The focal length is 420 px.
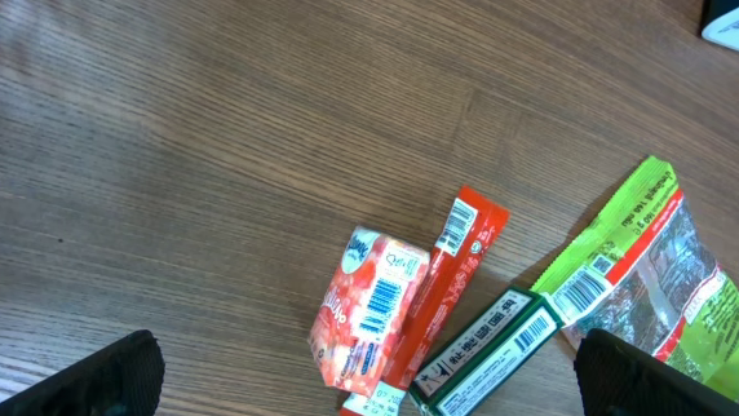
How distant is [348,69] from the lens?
23.5 cm

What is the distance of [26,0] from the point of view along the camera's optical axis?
0.632 feet

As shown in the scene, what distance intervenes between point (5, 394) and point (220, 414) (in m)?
0.10

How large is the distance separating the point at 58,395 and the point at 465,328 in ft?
0.74

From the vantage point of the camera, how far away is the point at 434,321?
0.25 metres

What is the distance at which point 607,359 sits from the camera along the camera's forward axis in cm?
8.3

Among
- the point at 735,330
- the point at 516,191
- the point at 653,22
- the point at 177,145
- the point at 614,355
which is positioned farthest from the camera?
the point at 735,330

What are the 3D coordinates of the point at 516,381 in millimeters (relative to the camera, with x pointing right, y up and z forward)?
(98, -116, 278)

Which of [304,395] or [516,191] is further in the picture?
[516,191]

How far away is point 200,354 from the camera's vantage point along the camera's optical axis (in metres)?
0.22

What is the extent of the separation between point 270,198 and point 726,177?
0.34 m

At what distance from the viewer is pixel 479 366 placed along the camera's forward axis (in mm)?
230

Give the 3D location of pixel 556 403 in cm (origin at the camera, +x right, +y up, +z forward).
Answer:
(12.9, -13.5, 28.8)

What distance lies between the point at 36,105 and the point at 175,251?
0.09m

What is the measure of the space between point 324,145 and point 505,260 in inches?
5.37

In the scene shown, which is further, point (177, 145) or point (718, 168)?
point (718, 168)

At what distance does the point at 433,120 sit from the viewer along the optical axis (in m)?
0.25

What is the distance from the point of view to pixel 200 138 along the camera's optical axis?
0.710 feet

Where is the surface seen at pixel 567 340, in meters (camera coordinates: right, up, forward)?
(0.137, -0.091, 0.287)

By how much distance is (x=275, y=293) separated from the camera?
23.2 centimetres

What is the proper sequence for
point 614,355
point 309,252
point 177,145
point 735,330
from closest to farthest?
point 614,355 < point 177,145 < point 309,252 < point 735,330

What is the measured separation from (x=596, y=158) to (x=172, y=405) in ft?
0.98

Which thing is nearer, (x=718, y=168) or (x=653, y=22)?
(x=653, y=22)
